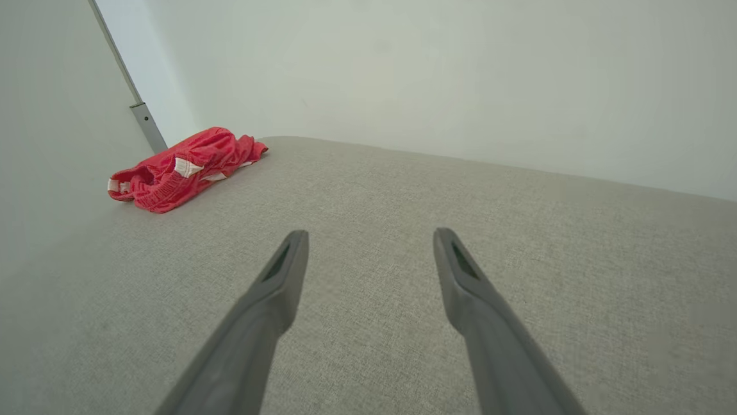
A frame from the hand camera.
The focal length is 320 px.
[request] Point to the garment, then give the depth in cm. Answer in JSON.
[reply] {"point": [183, 167], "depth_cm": 38.9}
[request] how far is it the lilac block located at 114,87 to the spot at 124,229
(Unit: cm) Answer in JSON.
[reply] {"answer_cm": null}
